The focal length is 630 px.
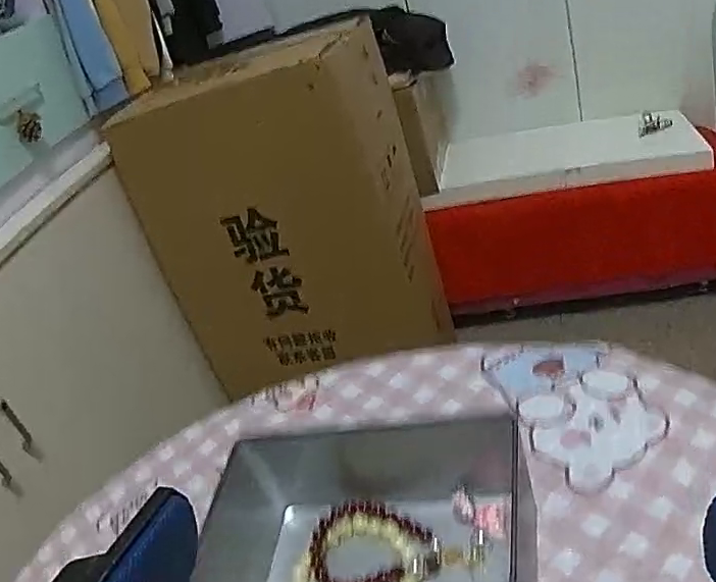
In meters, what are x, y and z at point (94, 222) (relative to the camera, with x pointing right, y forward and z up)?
(-0.457, 1.017, 0.119)

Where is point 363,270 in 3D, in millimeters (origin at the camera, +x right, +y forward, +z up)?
(9, 1091, 35)

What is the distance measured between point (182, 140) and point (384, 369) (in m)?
0.70

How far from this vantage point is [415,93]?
1.30 meters

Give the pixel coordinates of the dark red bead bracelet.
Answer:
(365, 550)

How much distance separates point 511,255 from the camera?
139.0cm

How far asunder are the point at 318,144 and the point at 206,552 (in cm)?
77.5

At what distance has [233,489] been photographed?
0.979ft

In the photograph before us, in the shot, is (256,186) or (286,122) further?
(256,186)

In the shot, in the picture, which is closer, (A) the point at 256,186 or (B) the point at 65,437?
(B) the point at 65,437

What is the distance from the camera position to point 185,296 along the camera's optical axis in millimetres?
1185

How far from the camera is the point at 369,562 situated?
298 millimetres

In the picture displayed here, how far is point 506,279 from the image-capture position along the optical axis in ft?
4.69

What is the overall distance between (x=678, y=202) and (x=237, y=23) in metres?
1.13

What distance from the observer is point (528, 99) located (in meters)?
1.53

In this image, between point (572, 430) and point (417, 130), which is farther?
point (417, 130)

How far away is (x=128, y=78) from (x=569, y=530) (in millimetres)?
1158

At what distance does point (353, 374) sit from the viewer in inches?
17.16
